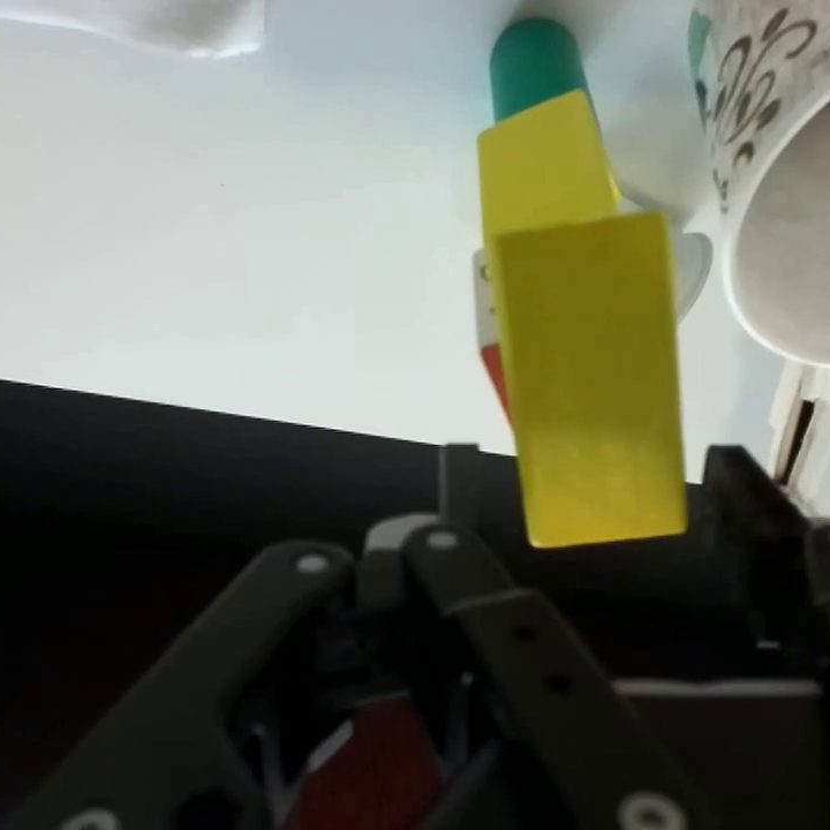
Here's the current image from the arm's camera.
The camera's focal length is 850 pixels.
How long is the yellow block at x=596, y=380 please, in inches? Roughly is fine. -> 2in
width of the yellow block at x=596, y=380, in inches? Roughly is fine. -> 1in
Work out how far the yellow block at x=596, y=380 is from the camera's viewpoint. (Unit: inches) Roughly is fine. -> 6in
